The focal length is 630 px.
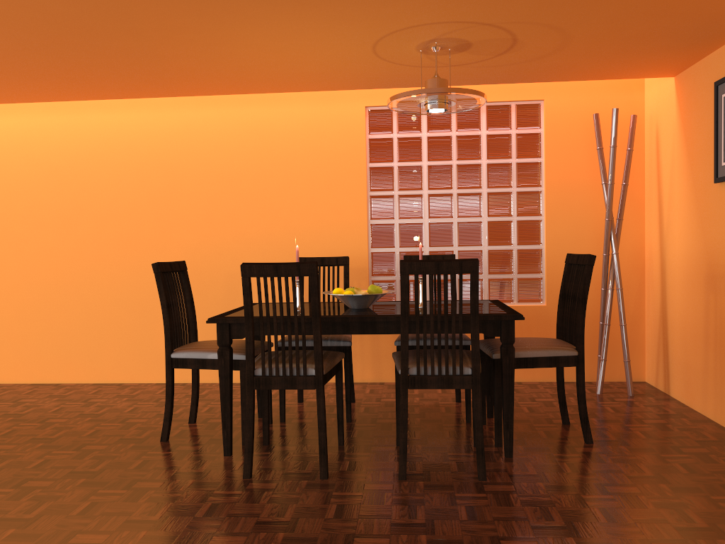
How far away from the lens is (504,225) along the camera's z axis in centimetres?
386

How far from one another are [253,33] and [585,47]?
1.46 meters

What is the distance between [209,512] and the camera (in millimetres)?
2034

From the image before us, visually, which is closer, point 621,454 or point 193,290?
point 621,454

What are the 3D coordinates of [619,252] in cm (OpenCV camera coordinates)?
(155, -12, 379)

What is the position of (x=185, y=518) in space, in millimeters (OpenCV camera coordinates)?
(-561, 782, 1995)

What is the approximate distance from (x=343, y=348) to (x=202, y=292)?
1.36 metres

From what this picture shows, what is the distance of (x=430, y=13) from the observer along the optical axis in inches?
92.4

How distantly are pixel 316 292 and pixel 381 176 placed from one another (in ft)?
5.84

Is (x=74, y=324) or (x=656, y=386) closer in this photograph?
(x=656, y=386)

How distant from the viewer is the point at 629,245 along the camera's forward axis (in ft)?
12.4

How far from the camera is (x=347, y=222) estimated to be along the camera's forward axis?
3.91 metres

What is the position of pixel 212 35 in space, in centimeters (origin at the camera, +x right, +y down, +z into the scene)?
(-60, -95, 253)

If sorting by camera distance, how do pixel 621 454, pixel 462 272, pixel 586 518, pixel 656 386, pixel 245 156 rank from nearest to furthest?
1. pixel 586 518
2. pixel 462 272
3. pixel 621 454
4. pixel 656 386
5. pixel 245 156

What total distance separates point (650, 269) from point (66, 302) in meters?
3.64

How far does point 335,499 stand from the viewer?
6.97 feet

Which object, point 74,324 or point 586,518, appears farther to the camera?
point 74,324

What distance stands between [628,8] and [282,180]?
87.4 inches

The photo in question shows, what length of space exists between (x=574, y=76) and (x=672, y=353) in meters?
1.57

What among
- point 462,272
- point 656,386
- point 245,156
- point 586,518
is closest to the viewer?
point 586,518

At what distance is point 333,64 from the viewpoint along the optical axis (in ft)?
9.76

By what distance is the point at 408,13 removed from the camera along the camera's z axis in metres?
2.33

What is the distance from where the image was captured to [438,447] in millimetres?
2646
